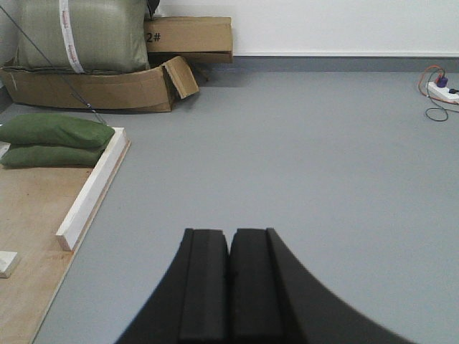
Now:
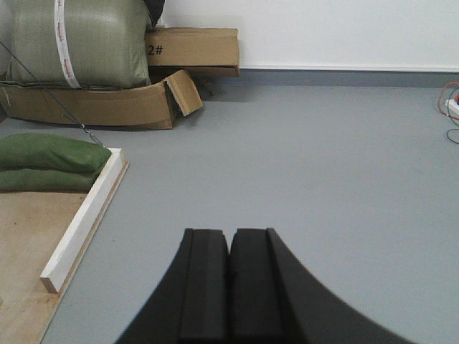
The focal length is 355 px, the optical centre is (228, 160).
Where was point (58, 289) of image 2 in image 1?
[71, 247]
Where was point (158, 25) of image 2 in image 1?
[156, 14]
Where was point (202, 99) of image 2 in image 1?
[198, 85]
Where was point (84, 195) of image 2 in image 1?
[91, 169]
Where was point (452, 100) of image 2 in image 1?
[431, 83]
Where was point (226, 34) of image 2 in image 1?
[220, 22]
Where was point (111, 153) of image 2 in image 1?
[115, 132]
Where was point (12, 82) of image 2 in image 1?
[19, 67]
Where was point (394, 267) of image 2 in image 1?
[373, 225]
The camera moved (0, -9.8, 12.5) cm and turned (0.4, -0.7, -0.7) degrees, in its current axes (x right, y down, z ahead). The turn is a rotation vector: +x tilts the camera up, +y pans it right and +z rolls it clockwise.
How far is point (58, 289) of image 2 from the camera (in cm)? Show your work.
Match in image 1: (71, 247)
Lens distortion: small
Corrected for the turn = (71, 247) rotated by (-0.4, 0.7, 0.7) degrees = (75, 247)
Disparity in y = 247 − 289 = -42 px
Pixels from centre = 247 − 160 = 87 px
Depth = (focal length × move down − pixels from centre × move ahead) / disparity = (355 × (-9.8) − 87 × 12.5) / (-42) = (-3479 − 1087.5) / (-42) = -4566.5 / (-42) = 108.7 cm
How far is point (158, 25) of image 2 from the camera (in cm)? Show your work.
Match in image 1: (156, 14)
Lens distortion: small
Corrected for the turn = (156, 14) rotated by (-0.4, 0.7, 0.7) degrees = (162, 16)
Disparity in y = 16 − 25 = -9 px, too small to triangulate
Depth ≈ 208.8 cm
